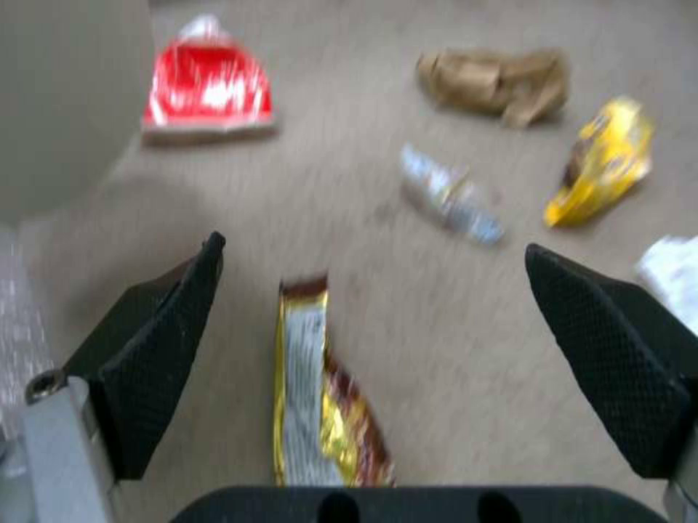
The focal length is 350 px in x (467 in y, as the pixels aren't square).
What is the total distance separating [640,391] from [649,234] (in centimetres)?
31.9

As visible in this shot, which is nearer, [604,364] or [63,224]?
[604,364]

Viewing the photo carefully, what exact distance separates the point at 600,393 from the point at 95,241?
1.166 ft

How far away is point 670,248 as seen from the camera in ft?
0.949

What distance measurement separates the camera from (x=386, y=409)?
0.225 metres

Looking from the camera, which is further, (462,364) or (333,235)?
(333,235)

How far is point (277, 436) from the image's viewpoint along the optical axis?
0.213m

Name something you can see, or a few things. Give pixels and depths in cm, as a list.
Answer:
- red packet (207,90): 39.9 cm
- gold snack wrapper (321,406): 22.6 cm

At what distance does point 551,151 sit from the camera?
0.387m

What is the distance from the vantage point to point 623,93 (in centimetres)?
47.0

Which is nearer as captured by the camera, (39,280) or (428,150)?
(39,280)

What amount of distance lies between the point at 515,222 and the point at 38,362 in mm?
379

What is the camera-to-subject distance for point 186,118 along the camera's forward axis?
389 mm

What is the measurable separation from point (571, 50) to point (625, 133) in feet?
0.797

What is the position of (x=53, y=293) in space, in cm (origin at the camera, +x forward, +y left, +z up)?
(27.1, 22.8, -1.6)

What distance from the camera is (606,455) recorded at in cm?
21.1

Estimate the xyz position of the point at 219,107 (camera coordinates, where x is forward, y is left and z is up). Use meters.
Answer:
(0.396, 0.145, 0.131)

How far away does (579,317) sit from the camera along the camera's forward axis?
96mm
